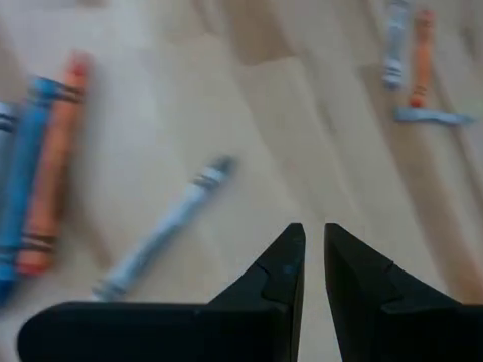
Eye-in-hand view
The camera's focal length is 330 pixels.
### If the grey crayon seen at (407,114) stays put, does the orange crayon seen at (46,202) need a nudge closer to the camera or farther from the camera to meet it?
Farther.

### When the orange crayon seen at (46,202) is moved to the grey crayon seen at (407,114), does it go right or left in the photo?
Right.

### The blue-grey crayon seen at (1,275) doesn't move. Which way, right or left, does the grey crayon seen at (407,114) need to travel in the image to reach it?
Left.

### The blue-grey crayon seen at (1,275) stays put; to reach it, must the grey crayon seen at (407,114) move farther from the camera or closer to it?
Closer.

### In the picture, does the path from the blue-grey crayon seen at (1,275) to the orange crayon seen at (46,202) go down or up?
Up.

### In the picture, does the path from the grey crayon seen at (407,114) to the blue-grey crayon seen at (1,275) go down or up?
Down.

